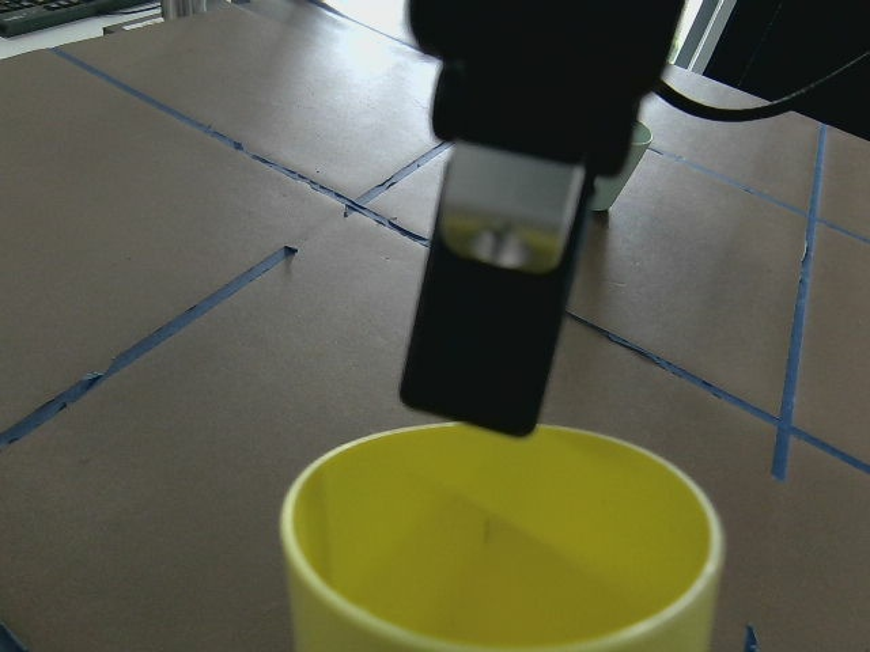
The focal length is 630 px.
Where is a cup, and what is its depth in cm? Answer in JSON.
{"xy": [445, 537], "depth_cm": 16.0}
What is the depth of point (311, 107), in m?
0.702
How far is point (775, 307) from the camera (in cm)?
60.0
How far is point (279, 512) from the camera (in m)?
0.343
